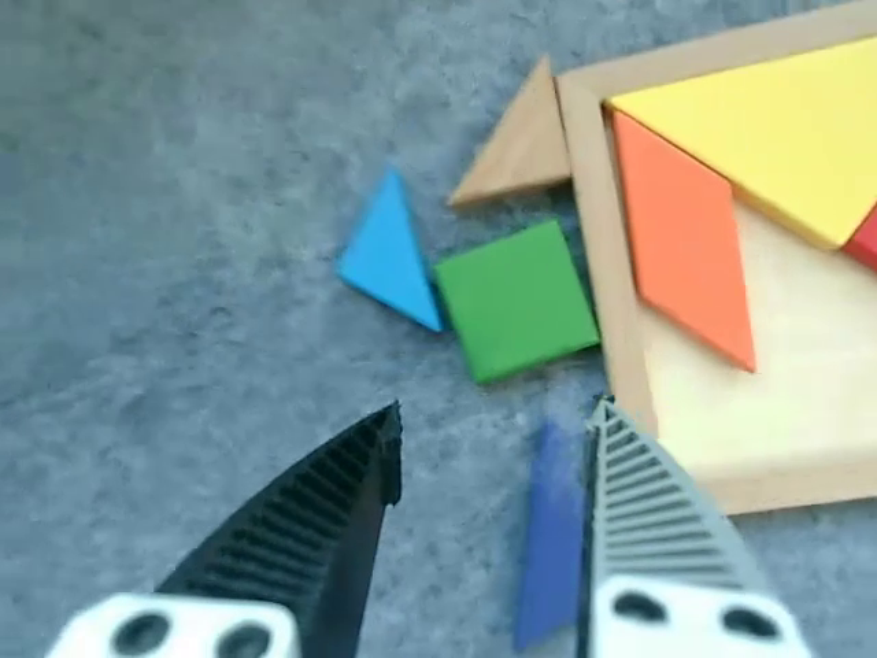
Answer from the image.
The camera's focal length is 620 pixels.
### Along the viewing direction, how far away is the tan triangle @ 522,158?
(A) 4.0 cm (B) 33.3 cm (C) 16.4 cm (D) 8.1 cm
(C) 16.4 cm

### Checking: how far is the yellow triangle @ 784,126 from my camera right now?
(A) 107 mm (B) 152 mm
(B) 152 mm

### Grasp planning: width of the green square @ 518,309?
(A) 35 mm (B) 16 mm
(A) 35 mm

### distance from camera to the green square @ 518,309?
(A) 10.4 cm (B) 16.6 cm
(B) 16.6 cm

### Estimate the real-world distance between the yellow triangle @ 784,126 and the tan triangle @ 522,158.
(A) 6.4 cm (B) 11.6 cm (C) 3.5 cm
(A) 6.4 cm

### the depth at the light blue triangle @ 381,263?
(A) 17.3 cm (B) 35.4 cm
(A) 17.3 cm

